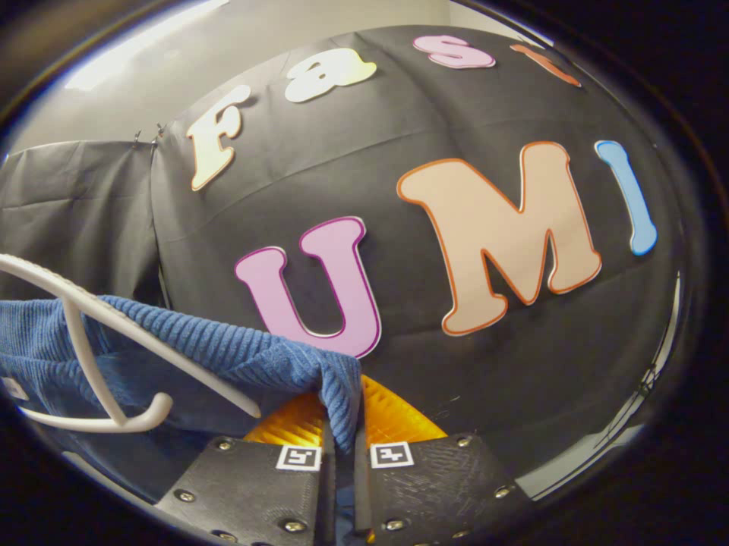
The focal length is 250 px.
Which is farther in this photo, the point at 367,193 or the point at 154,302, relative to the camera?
the point at 154,302

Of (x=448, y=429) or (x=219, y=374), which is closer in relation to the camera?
(x=219, y=374)

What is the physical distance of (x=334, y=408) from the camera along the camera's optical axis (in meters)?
0.089

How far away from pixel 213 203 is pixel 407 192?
0.454 meters

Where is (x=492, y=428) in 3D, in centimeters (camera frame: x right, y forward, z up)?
(28.2, 35.6, -36.4)

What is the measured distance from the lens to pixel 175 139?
53.2 centimetres

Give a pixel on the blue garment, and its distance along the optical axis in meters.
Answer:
(219, 349), 0.095 meters

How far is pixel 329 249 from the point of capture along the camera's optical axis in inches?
15.89

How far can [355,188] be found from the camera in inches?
15.52

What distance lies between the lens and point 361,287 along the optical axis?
39.9 cm

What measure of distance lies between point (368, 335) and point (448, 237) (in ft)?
0.740

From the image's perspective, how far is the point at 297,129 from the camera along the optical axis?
1.381 ft

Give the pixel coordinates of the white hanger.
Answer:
(81, 343)

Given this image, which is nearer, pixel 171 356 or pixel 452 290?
pixel 171 356

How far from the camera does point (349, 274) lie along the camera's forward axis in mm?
401

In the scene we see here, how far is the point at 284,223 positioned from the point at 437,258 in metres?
0.285

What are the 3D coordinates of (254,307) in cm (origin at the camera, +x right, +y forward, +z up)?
(-23.1, 46.5, -8.2)

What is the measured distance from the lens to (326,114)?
0.403m

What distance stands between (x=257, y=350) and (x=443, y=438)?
9.0cm
